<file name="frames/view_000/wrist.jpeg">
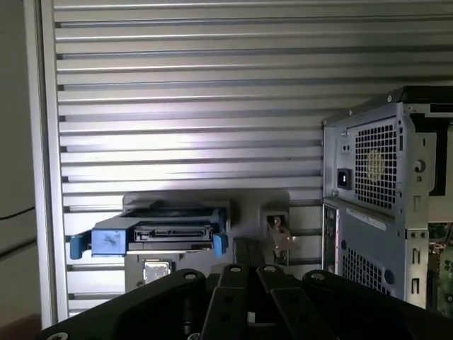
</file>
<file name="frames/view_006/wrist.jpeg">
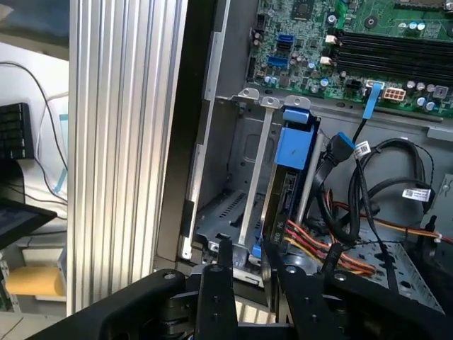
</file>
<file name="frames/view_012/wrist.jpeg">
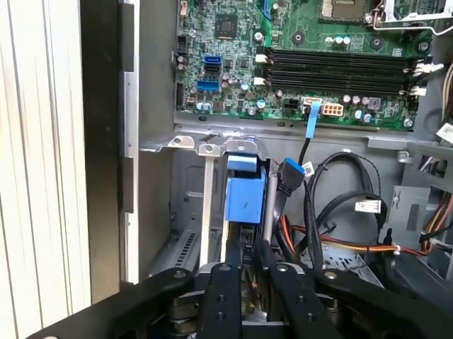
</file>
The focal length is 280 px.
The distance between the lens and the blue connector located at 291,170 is 25 centimetres.
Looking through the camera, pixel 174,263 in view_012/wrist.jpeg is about 26 centimetres away.
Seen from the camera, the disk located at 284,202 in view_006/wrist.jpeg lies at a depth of 21 centimetres.
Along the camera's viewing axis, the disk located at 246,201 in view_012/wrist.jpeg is 17 centimetres out.
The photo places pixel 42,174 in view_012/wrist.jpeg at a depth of 35 centimetres.
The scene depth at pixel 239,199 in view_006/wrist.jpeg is 34 centimetres.
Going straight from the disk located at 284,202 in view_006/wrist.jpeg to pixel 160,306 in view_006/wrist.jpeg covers 13 centimetres.
